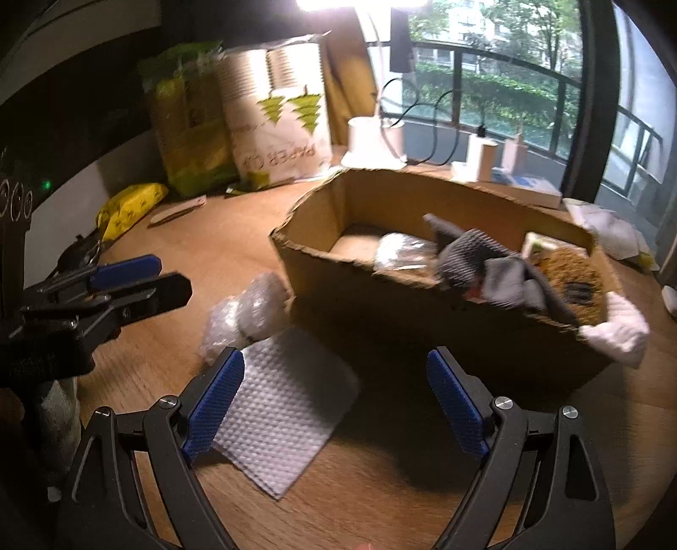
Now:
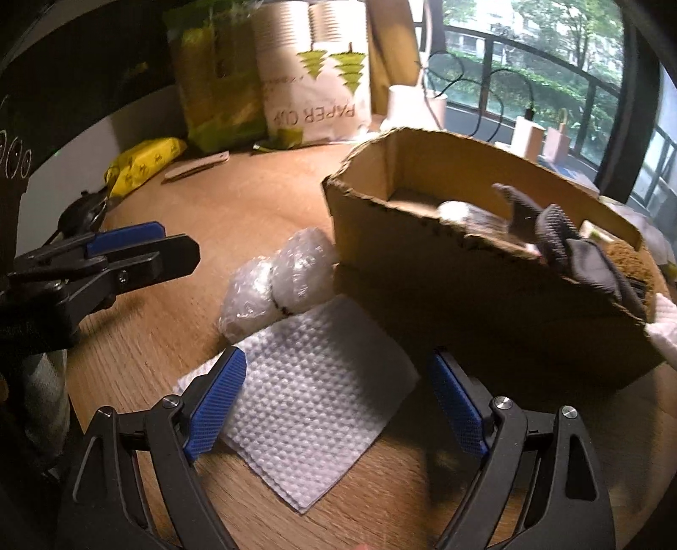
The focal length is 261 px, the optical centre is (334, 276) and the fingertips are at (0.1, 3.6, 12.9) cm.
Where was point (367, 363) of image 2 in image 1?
[318, 377]
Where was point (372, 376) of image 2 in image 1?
[322, 386]
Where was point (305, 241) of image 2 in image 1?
[262, 284]
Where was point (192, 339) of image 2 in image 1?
[180, 365]
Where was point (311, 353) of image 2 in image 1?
[273, 369]
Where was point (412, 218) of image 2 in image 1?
[332, 263]
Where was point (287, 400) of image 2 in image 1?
[258, 407]
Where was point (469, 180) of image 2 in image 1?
[411, 210]
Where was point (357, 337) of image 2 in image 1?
[308, 357]
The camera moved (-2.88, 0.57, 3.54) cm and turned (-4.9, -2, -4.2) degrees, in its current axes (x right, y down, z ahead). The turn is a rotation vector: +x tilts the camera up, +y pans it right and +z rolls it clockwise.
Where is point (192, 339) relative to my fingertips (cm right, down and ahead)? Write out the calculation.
In image 1: (180, 365)
Lens distortion: too large to triangulate
Estimated depth: about 14.8 cm
Right of the camera: about -9.2 cm
Down from the camera: about 4.1 cm
Offset = (right, down, depth) - fingertips = (-9.2, 4.1, 14.8) - (0.1, 3.6, 12.9) = (-9.3, 0.5, 1.9) cm
Would closing now pinch that exact spot? no
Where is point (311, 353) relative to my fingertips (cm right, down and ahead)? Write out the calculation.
In image 1: (273, 369)
Lens distortion: too large to triangulate
Estimated depth: about 12.3 cm
Right of the camera: about -1.1 cm
Down from the camera: about 3.8 cm
Offset = (right, down, depth) - fingertips = (-1.1, 3.8, 12.3) - (0.1, 3.6, 12.9) = (-1.2, 0.2, -0.6) cm
Would closing now pinch that exact spot? yes
